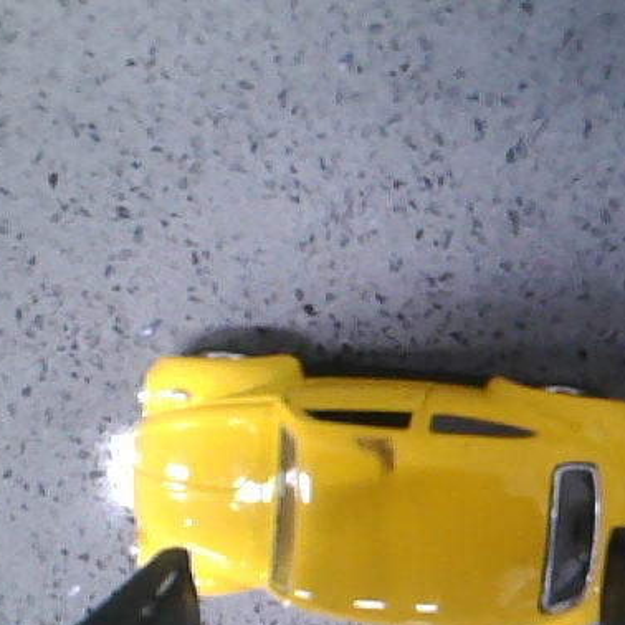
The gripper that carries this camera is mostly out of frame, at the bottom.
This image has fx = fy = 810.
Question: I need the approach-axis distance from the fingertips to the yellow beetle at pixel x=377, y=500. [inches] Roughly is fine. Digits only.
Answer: 1

